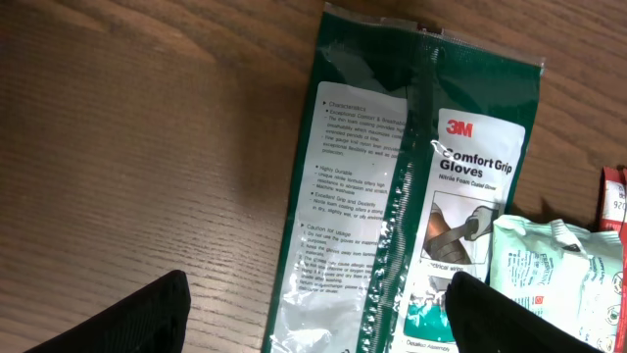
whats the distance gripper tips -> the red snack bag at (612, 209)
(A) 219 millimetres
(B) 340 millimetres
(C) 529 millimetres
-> A
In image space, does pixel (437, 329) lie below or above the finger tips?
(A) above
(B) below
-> B
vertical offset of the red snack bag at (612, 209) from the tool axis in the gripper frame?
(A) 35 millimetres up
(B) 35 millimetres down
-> B
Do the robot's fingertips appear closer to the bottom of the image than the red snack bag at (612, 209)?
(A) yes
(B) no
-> A
